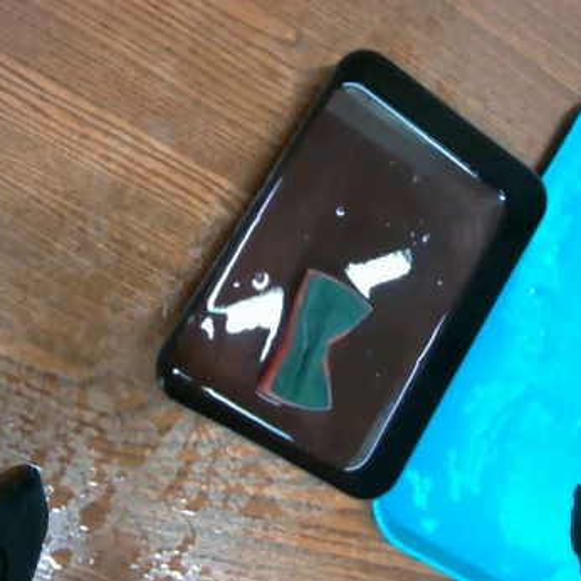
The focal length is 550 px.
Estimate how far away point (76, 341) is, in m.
0.365
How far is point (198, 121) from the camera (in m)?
0.381
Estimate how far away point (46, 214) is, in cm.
35.8
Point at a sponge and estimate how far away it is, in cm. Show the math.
Location: (329, 309)
Edges: (291, 404), (341, 283)
Size in pixels = √((341 - 291)² + (404 - 283)²) = 131 px
Real size ≈ 9.6 cm
Distance from the camera = focal length × real size / size in pixels = 550 × 9.6 / 131 = 40.3 cm
